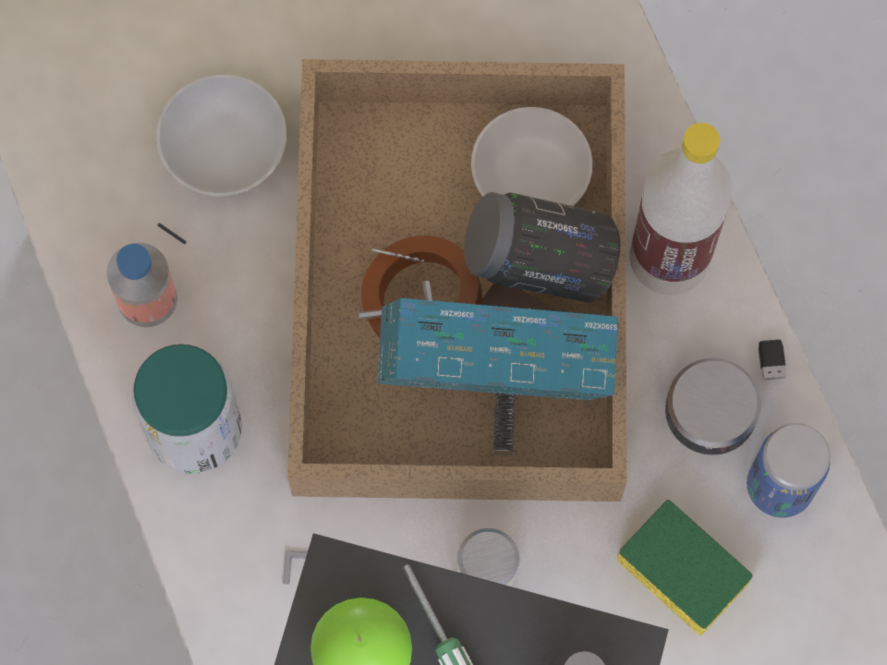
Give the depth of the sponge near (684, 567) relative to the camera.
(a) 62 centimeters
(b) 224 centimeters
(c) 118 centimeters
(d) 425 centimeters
b
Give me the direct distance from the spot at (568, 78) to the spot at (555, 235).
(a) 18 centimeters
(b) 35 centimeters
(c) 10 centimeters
a
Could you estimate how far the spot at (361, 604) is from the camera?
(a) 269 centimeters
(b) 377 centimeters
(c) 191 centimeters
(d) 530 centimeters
c
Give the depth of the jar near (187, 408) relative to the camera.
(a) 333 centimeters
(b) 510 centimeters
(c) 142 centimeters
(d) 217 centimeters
d
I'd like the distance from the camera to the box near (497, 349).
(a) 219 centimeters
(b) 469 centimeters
a
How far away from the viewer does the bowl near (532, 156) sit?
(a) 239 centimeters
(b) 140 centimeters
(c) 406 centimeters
a
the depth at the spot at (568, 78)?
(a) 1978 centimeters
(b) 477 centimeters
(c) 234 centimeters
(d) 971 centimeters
c
